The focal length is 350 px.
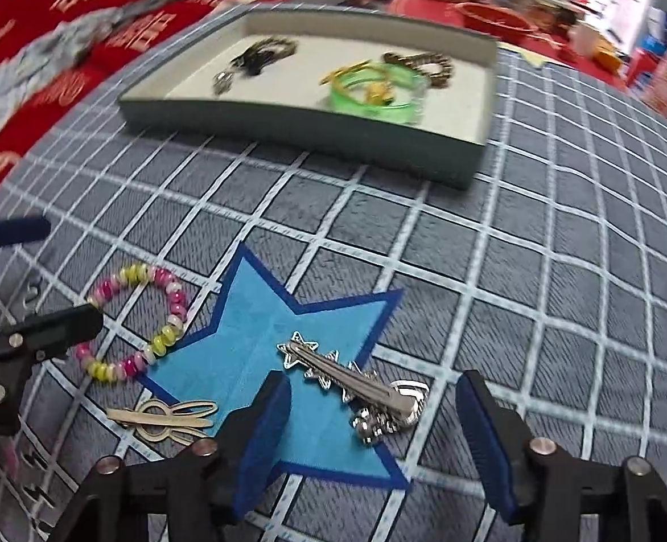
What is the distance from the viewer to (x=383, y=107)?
0.218 m

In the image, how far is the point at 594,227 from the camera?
17.6 cm

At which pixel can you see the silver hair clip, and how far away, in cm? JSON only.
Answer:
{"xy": [353, 383], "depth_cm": 13.3}

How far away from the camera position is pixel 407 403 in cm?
12.5

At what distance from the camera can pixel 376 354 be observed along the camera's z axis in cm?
14.6

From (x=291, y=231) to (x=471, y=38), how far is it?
10.90 inches

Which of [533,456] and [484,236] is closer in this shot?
[533,456]

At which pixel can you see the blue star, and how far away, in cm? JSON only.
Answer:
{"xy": [268, 335], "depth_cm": 15.3}

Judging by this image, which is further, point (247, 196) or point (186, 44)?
point (186, 44)

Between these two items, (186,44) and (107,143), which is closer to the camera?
(107,143)

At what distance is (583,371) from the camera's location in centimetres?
13.1

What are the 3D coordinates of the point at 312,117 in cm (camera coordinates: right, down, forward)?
(-1.4, -8.9, 19.0)

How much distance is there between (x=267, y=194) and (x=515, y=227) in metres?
0.144

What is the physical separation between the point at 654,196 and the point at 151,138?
41.8 cm

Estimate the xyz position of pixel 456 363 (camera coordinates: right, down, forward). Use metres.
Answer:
(0.052, 0.040, 0.140)

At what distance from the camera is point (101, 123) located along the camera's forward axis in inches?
10.94

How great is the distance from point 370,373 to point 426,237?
0.077m

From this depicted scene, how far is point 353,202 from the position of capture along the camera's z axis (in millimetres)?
191

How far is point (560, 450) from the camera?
0.202 feet
